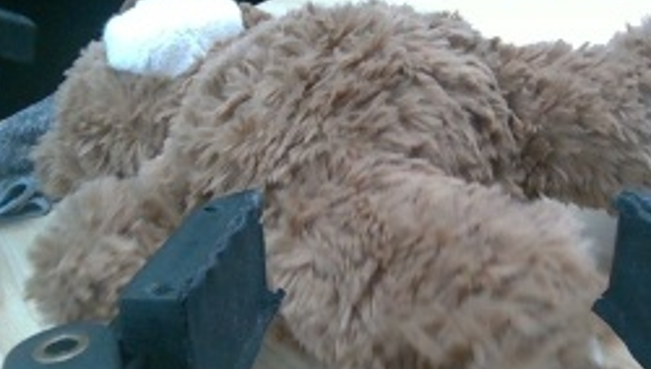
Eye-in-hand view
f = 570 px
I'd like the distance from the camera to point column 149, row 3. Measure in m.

Approximately 0.283 metres.

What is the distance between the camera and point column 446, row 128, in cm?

Approximately 18.6 centimetres.

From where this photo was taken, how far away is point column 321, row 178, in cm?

Approximately 17.6 centimetres.

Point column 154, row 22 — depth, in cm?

Approximately 27.3 centimetres.

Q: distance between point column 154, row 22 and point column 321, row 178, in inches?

Approximately 5.7 inches.

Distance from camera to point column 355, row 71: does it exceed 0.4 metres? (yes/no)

No.

